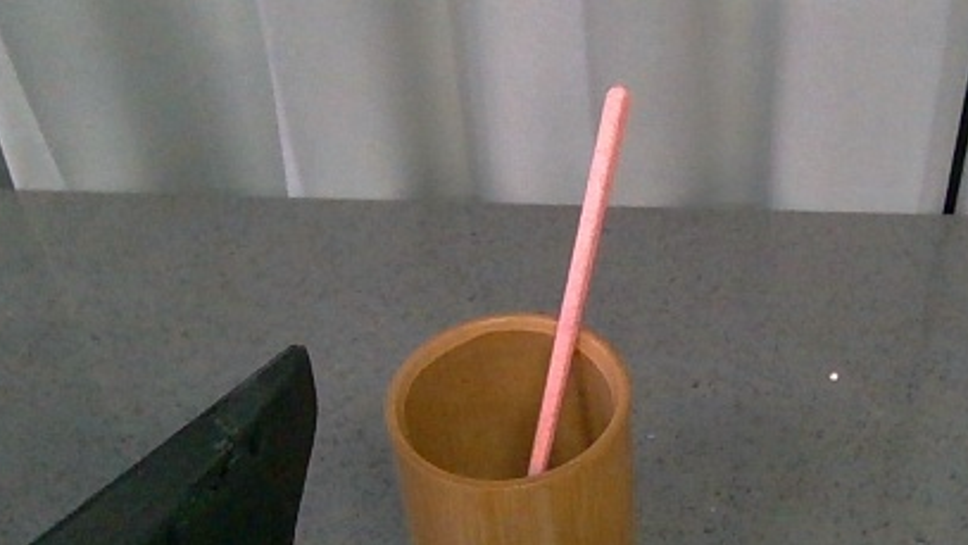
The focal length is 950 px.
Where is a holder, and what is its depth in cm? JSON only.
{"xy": [517, 529], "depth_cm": 28.8}
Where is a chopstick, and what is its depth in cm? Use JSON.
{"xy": [574, 282], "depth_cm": 33.0}
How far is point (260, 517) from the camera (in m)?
0.09
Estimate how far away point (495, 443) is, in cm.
36.7
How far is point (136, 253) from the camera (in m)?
0.61
